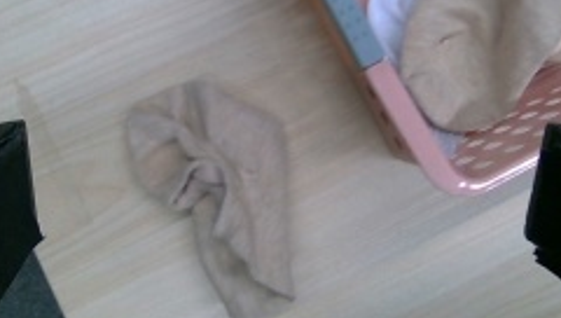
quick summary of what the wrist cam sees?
A beige sock-like piece of fabric lies on a light wood-look surface beside a pink perforated basket with more fabric in it, with black gripper fingers at both sides of the frame.
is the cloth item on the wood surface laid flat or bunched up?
It's bunched up and twisted, not laid flat.
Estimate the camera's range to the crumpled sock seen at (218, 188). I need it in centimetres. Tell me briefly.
About 28.4 centimetres from the camera.
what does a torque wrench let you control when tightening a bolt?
The tightening torque applied
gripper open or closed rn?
The gripper is open, with its two black fingers far apart at the left and right edges.
